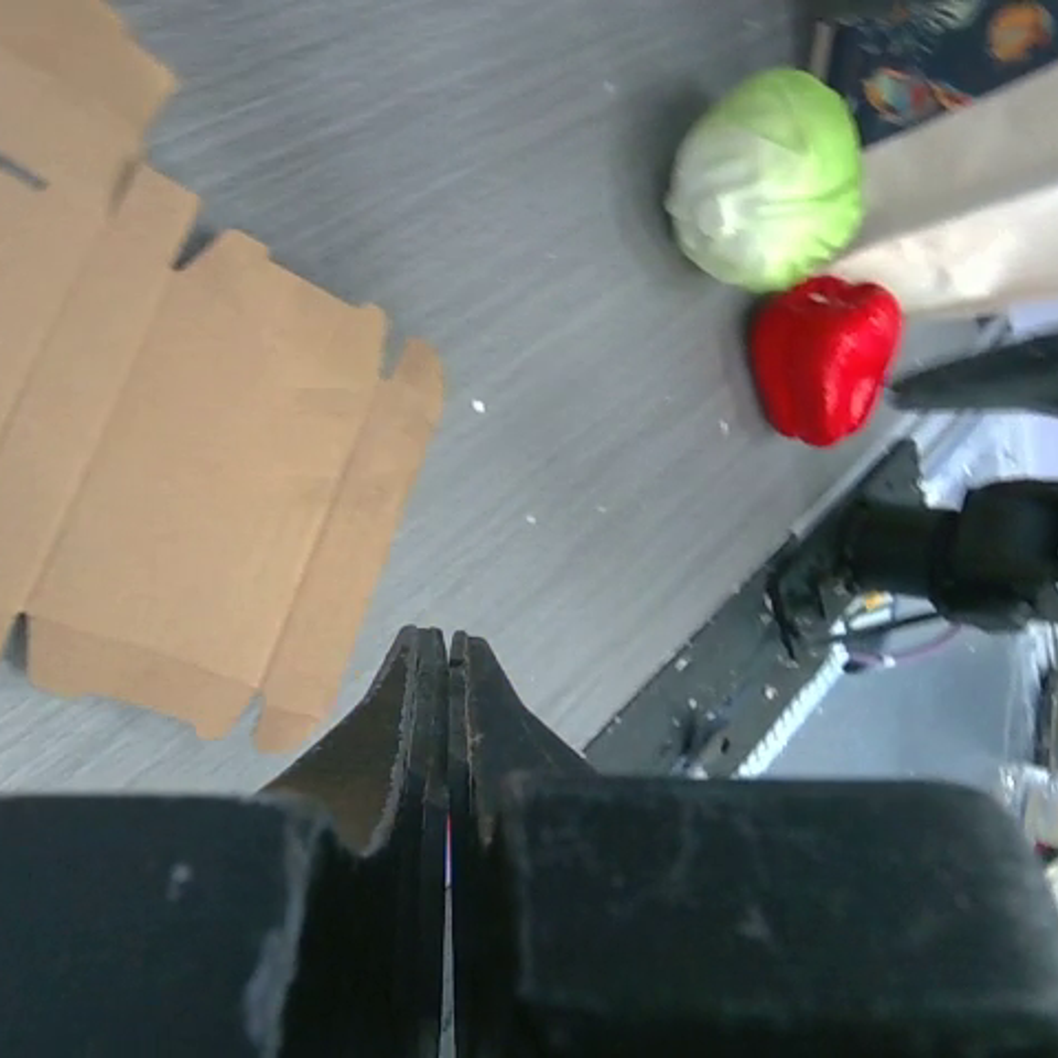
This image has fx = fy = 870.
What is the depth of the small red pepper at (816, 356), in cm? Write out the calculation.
Actual size: about 9.3 cm
Edges: (789, 438), (842, 281)
Apparent size = sqrt((842 - 789)^2 + (438 - 281)^2) = 166 px
Distance = focal length * actual size / apparent size = 870 * 9.3 / 166 = 48.7 cm
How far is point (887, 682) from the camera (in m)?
0.677
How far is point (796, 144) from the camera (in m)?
0.383
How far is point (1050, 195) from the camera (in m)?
0.431
